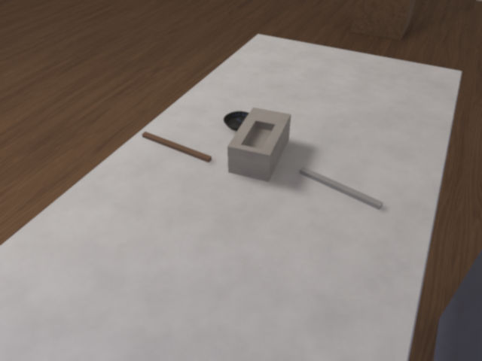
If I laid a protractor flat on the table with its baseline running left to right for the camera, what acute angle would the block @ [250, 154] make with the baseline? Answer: Approx. 70 deg.
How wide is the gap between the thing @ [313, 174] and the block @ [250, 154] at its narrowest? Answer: Approx. 4.0 cm.
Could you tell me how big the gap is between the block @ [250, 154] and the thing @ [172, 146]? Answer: Approx. 3.8 cm.
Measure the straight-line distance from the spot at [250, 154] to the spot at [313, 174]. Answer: Approx. 10.7 cm.
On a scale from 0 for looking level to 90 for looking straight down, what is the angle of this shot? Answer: Approx. 41 deg.
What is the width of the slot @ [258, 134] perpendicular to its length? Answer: Approx. 3.4 cm.
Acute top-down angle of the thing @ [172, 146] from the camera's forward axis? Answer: Approx. 59 deg.
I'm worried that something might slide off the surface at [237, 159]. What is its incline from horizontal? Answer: Approx. 90 deg.
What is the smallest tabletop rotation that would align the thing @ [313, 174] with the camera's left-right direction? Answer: Approx. 38 deg.
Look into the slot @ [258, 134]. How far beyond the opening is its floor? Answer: Approx. 1.4 cm.
